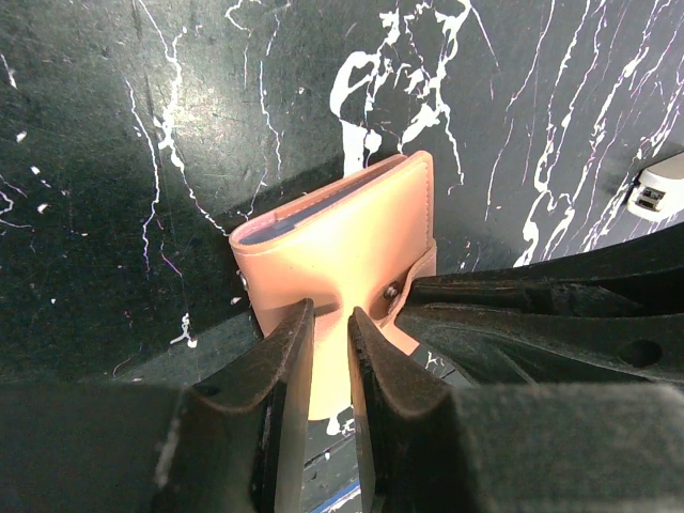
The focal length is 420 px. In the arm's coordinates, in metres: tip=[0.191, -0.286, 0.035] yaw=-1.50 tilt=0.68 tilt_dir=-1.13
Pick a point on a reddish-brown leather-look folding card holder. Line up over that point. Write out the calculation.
Reddish-brown leather-look folding card holder: pixel (347, 246)
Going straight down, the gripper lands at: (325, 309)
Gap right in the picture ≈ 0.009 m
Gap up in the picture ≈ 0.023 m
Picture right, in the arm's axes = (cos(yaw), sin(yaw)) = (cos(-1.50), sin(-1.50)) = (0.071, -0.997)
Picture up, in the arm's axes = (-sin(yaw), cos(yaw)) = (0.997, 0.071)
Move = gap right × picture right + gap up × picture up = 0.009 × (0.071, -0.997) + 0.023 × (0.997, 0.071) = (0.024, -0.007) m
New position = tip + move = (0.191, -0.286) + (0.024, -0.007) = (0.215, -0.293) m
Distance to move = √(0.024² + (-0.007)²) = 0.025 m
Lined up already (within 0.02 m)? 0.025 ≥ 0.02, so no
